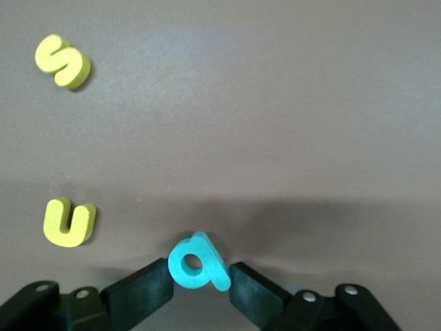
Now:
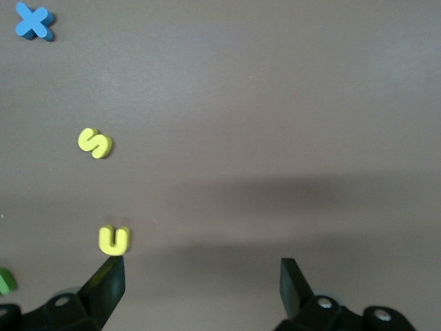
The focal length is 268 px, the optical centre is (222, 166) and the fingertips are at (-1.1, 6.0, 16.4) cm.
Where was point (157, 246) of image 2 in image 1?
[134, 241]
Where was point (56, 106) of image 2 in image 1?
out of view
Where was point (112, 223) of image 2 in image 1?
[71, 196]
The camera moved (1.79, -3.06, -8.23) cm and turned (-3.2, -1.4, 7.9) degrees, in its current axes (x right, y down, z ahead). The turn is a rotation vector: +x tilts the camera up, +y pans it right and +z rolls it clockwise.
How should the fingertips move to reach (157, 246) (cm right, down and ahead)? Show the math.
In image 1: (134, 241)
Lens distortion: small
Corrected for the turn = (134, 241) rotated by (3.2, 1.4, -7.9) degrees = (152, 235)
Disparity in y = 235 - 246 = -11 px
Pixels from centre = 235 - 166 = 69 px
Depth = (focal length * move down - pixels from centre * move ahead) / disparity = (268 * (-3.06) - 69 * (-8.23)) / (-11) = (-820.08 - (-567.87)) / (-11) = -252.21 / (-11) = 22.9 cm
Right of the camera = (x - centre x) * depth / focal length = (157 - 222) * 22.9 / 268 = -5.6 cm
Down from the camera = (y - centre y) * depth / focal length = (246 - 166) * 22.9 / 268 = 6.8 cm
Offset = (right, down, depth) - fingertips = (-5.6, 6.8, 22.9) - (-1.1, 6.0, 16.4) = (-4.5, 0.8, 6.5) cm
Would the fingertips close on that exact spot? no
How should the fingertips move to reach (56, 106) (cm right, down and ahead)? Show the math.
In image 1: out of view, so can't triangulate
Estimated depth ~ 22.1 cm
Right of the camera ~ -13.9 cm
Down from the camera ~ -5.0 cm
Offset = (right, down, depth) - fingertips = (-13.9, -5.0, 22.1) - (-1.1, 6.0, 16.4) = (-12.8, -11.0, 5.7) cm
Would the fingertips close on that exact spot? no
